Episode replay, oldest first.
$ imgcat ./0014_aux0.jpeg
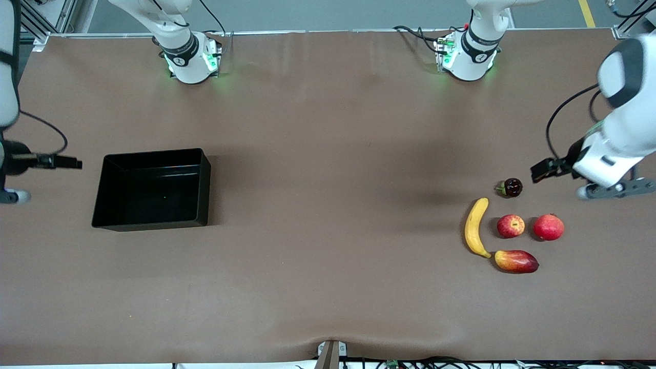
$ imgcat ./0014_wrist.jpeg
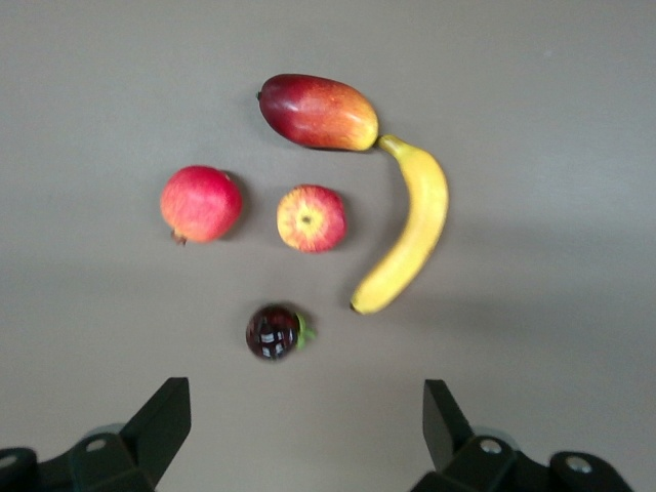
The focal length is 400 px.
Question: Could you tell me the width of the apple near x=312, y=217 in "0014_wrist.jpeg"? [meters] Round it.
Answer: approximately 0.07 m

